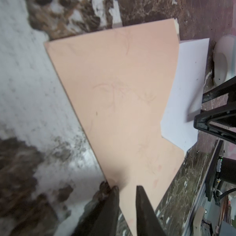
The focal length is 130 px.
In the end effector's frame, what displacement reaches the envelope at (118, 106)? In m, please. 0.005 to the left, 0.053 up, 0.023 forward
